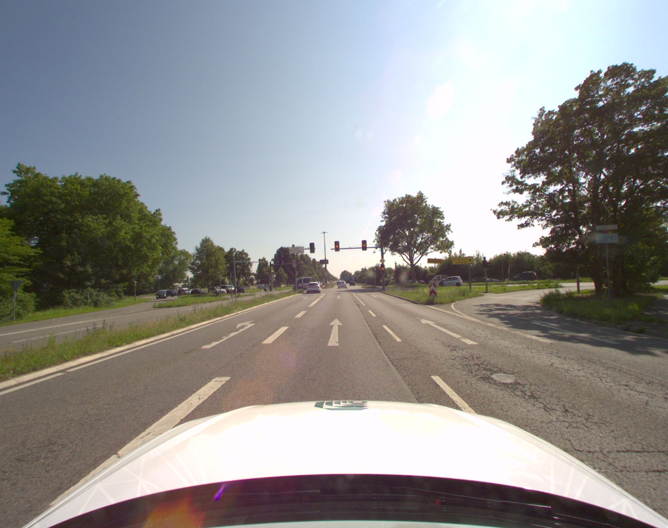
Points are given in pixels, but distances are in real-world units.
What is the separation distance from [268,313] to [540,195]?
19.4m

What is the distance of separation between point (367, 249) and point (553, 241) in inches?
1039

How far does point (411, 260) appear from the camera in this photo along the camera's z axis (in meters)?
57.3

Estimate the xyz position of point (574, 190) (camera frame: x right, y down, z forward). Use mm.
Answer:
(15218, -4576, 20498)

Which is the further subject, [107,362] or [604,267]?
[604,267]

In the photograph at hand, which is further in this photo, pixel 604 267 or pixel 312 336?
pixel 604 267

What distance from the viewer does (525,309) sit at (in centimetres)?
1556

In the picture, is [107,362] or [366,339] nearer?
[107,362]

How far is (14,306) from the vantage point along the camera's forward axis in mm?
21963

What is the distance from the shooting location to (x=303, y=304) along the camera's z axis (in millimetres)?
21907

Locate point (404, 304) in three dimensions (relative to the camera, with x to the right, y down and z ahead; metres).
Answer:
(4.39, 2.49, 19.85)

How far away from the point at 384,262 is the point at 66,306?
3514 cm

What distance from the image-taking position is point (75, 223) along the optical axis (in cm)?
3472

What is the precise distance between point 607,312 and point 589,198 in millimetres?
10268

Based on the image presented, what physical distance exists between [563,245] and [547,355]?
1813 centimetres

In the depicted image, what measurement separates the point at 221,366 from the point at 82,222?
3823 centimetres

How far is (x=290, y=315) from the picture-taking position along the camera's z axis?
50.4 ft

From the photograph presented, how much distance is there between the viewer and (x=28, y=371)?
5.56m

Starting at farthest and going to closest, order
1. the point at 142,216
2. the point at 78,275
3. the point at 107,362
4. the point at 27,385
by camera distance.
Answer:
the point at 142,216 > the point at 78,275 > the point at 107,362 > the point at 27,385

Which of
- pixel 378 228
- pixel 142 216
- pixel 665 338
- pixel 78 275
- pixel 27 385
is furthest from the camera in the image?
pixel 378 228

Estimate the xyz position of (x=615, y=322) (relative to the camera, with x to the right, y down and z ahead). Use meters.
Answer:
(8.95, 1.84, 10.09)

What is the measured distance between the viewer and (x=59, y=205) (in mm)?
35303

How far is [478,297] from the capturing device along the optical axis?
24087mm
